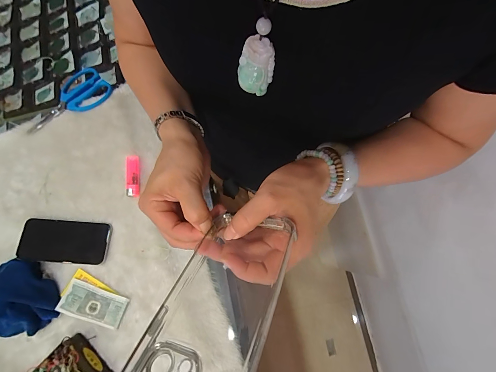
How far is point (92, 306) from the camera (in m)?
0.45
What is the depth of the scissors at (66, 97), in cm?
54.8
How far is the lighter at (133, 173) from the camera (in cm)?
50.8
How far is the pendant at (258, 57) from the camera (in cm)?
21.1
